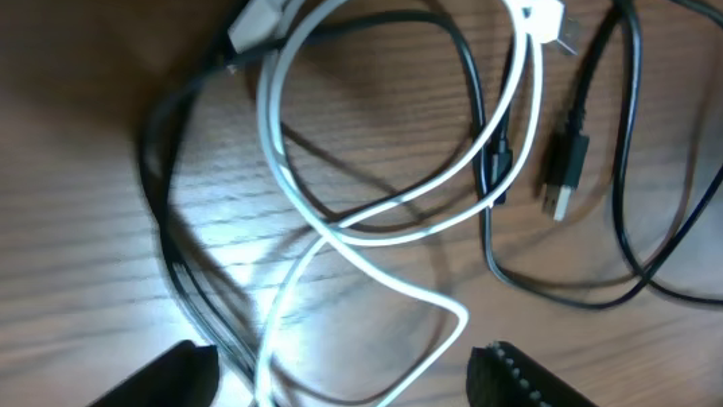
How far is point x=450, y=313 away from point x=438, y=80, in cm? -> About 10.3cm
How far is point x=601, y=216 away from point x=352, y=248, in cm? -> About 12.3cm
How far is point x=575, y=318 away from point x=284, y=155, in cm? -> About 17.5cm
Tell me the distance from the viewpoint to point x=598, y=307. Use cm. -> About 22.9cm
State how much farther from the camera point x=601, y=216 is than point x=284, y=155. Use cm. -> About 5.9cm
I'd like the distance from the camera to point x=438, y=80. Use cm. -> About 15.6cm
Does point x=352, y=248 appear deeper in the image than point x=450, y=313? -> No
